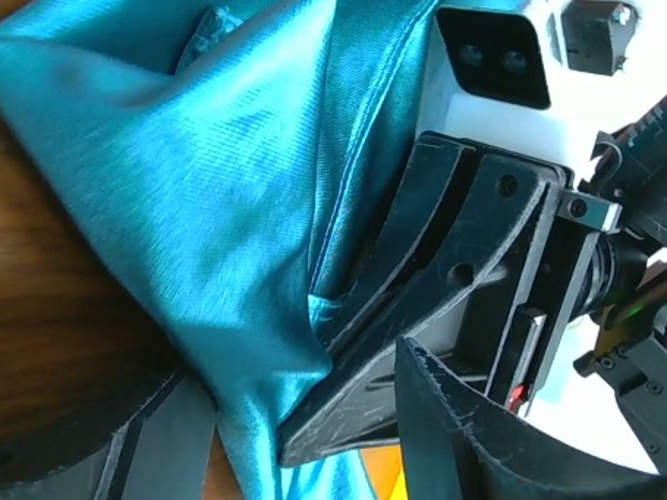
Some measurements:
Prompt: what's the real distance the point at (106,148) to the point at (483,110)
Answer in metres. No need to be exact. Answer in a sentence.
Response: The vector from the point at (106,148) to the point at (483,110) has a length of 0.16 m.

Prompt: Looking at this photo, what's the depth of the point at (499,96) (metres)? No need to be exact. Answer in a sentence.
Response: The point at (499,96) sits 0.20 m from the camera.

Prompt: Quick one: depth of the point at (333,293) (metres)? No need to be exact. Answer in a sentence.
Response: The range from the camera to the point at (333,293) is 0.19 m.

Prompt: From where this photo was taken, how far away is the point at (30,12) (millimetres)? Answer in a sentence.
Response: From the lens, the point at (30,12) is about 78 mm away.

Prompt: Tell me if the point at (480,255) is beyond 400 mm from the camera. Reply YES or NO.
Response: NO

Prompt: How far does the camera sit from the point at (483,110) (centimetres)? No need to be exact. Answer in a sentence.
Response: The depth of the point at (483,110) is 21 cm.

